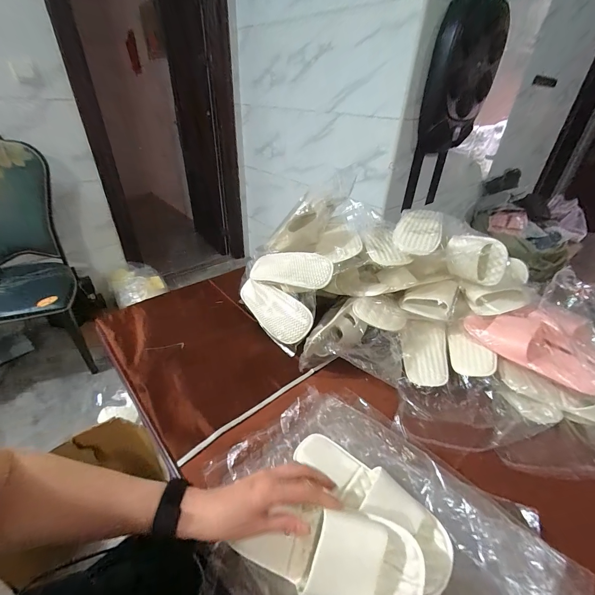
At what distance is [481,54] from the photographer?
1.291m

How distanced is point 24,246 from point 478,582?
220.0cm

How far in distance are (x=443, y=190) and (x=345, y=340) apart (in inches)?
77.23

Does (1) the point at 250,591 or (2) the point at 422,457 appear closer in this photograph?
(1) the point at 250,591

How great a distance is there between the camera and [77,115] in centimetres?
174.7

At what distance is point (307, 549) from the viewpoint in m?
0.356

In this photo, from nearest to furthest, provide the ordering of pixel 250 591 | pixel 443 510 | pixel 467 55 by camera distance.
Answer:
pixel 250 591 → pixel 443 510 → pixel 467 55

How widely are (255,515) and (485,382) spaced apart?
0.479 m

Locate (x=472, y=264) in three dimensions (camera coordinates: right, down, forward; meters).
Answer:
(0.364, -0.069, 0.621)

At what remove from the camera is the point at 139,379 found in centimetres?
58.7

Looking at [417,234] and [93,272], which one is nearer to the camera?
[417,234]

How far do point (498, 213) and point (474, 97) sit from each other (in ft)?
3.201

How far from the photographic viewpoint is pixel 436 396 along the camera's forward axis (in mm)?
565

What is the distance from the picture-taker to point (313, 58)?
158.4cm

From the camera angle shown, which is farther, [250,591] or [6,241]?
[6,241]

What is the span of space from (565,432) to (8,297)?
202.3 centimetres

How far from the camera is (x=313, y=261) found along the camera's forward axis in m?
0.699

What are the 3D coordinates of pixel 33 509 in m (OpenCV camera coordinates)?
(-0.249, 0.199, 0.281)

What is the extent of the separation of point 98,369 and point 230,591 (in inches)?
63.72

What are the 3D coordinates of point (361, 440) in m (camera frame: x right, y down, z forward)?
(0.101, 0.229, 0.475)

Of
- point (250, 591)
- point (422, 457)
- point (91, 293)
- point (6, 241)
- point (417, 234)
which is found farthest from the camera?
point (91, 293)

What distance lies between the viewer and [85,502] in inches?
11.64

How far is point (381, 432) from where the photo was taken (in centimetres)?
46.3
